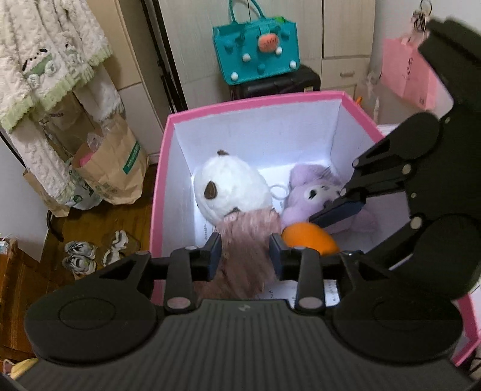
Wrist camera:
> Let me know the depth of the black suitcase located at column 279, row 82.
About 77.2cm.
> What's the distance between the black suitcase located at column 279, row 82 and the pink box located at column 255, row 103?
Roughly 62.7cm.
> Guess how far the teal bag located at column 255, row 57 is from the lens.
70.0cm or so.
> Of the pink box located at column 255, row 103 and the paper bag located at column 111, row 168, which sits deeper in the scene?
The paper bag is the farther one.
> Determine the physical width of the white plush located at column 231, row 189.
It's about 7.2cm across.
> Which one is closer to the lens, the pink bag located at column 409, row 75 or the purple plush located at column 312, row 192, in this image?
The purple plush is the nearer one.
